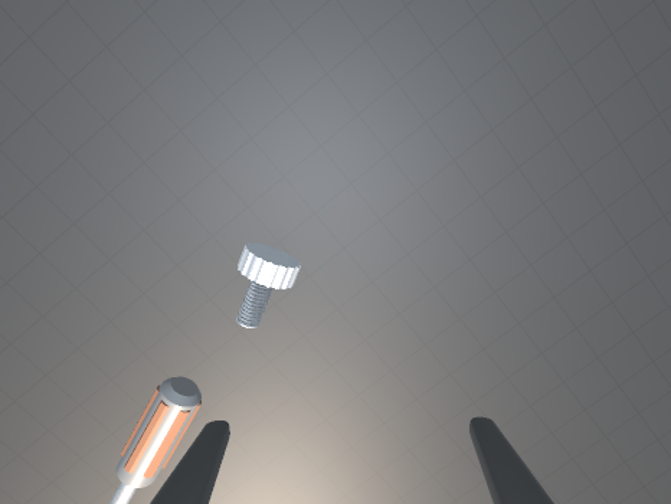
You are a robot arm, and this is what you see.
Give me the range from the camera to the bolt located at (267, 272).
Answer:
16.4 cm
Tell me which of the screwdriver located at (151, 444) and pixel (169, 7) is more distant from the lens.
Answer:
the screwdriver located at (151, 444)
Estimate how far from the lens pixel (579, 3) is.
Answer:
16.3 cm
